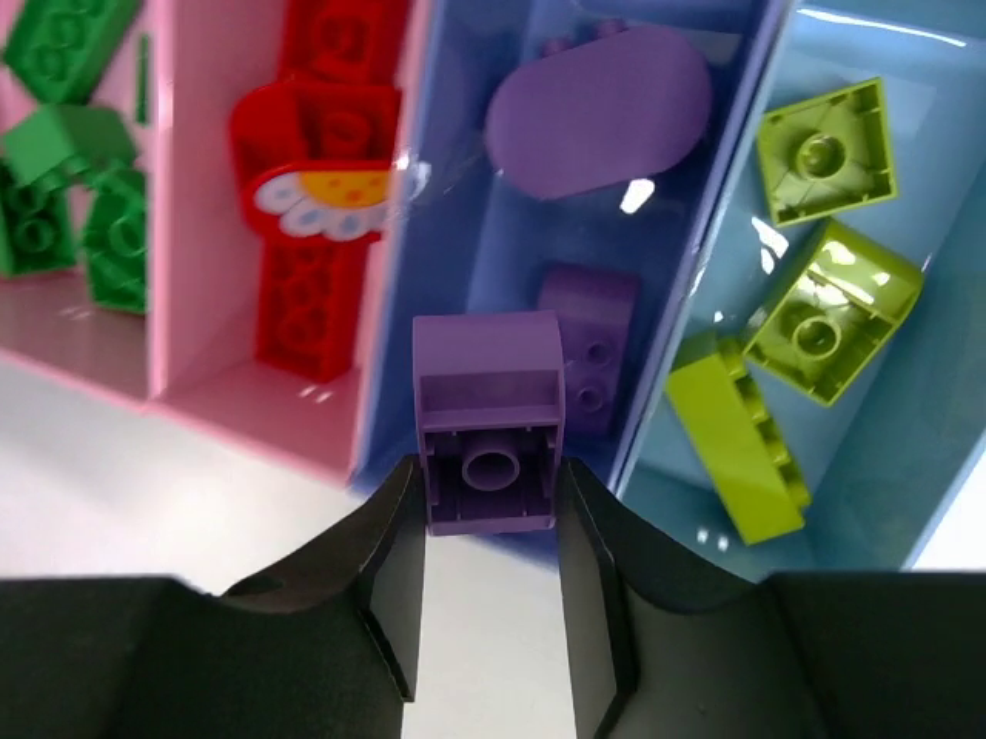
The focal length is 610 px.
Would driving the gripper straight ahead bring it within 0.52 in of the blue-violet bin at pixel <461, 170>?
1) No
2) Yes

1

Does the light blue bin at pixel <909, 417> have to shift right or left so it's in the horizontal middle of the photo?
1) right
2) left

2

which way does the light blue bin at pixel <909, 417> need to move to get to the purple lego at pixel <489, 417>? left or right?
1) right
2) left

2

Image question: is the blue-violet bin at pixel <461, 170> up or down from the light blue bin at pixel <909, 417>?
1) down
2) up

2

